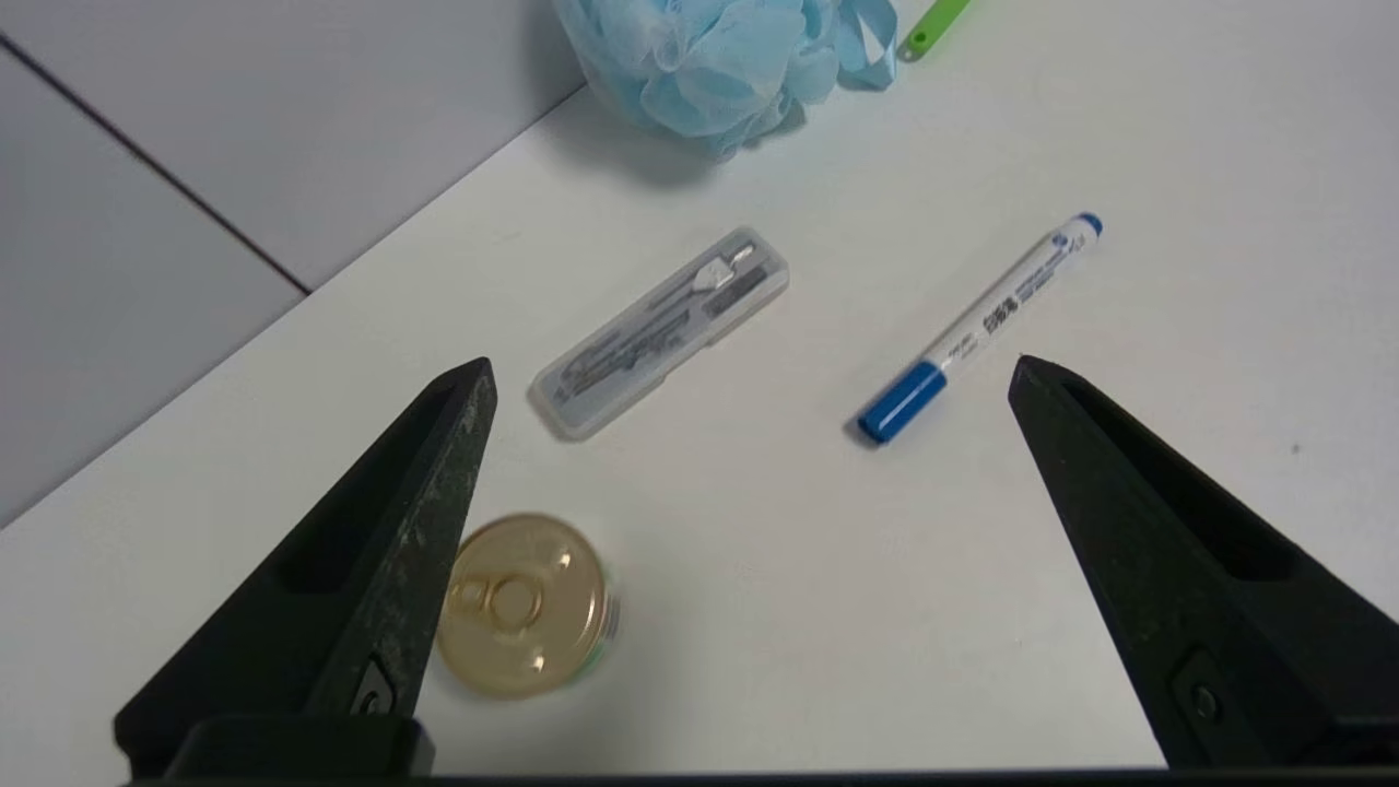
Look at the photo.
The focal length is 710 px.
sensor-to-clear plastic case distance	32.1 centimetres
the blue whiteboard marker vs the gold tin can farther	The blue whiteboard marker
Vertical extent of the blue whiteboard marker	1.5 centimetres
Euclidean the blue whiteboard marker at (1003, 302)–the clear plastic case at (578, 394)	19.3 centimetres
